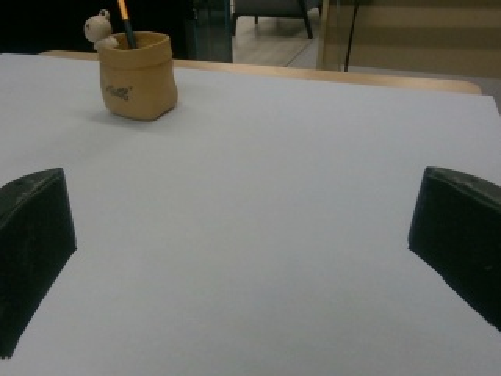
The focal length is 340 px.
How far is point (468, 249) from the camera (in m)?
0.069
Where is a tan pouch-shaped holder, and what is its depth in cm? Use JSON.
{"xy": [138, 74], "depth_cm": 34.3}
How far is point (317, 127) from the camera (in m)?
0.335
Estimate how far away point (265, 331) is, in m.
0.170
